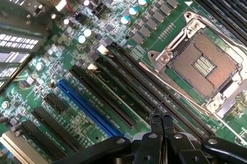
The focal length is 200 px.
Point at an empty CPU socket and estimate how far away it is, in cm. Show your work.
Pixel: (202, 64)
Edges: (183, 46), (225, 84)
Span in pixels = √((225 - 183)² + (84 - 46)²) = 57 px
Actual span ≈ 5.8 cm
Depth = focal length · actual span / span in pixels = 200 · 5.8 / 57 = 20.4 cm
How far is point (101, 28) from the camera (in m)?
0.215
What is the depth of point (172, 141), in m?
0.108
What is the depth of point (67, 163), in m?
0.083
